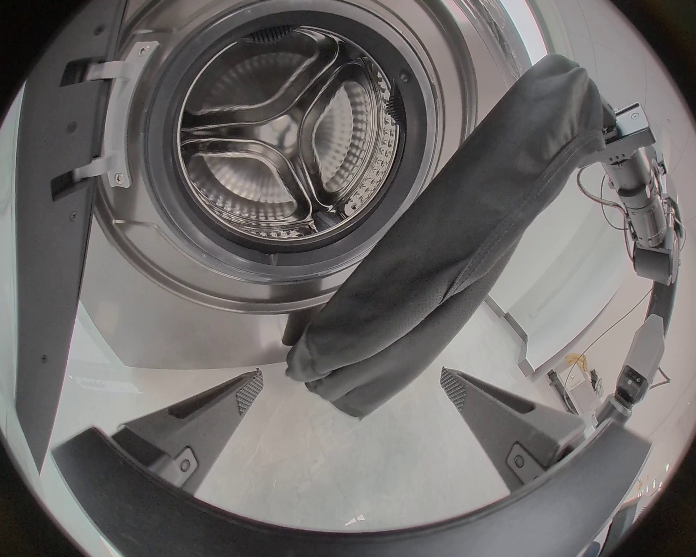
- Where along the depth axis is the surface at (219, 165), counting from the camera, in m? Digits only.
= 0.336
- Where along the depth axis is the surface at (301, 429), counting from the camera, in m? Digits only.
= 0.347
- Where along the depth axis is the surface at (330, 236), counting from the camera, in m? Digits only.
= 0.313
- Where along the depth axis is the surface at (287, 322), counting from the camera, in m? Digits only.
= 0.321
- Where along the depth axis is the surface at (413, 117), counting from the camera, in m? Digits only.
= 0.181
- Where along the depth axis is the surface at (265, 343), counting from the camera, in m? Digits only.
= 0.342
